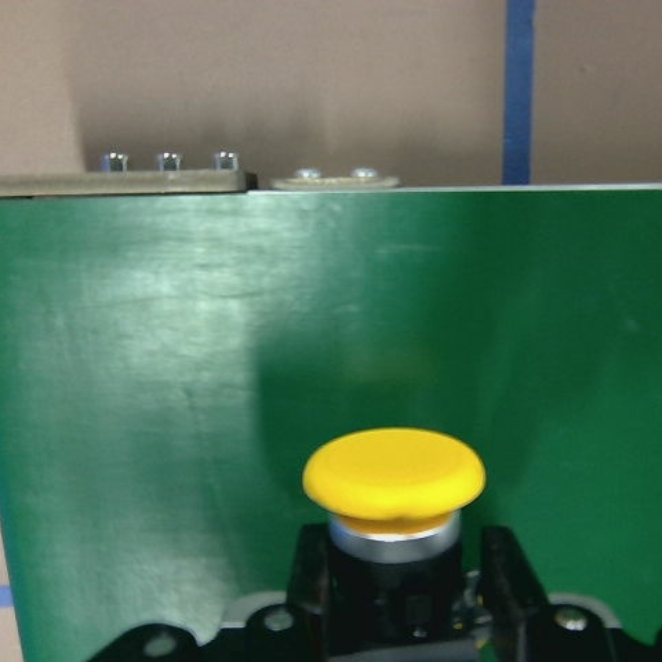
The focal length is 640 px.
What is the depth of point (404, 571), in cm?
13.1
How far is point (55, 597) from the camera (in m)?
0.189
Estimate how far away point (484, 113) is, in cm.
22.8
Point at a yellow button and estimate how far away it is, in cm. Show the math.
Pixel: (392, 479)
Edges: (304, 479), (484, 479)
Size in pixels = 484 - 304 = 180 px
Real size: about 4.1 cm
Depth = focal length * real size / size in pixels = 640 * 4.1 / 180 = 14.6 cm
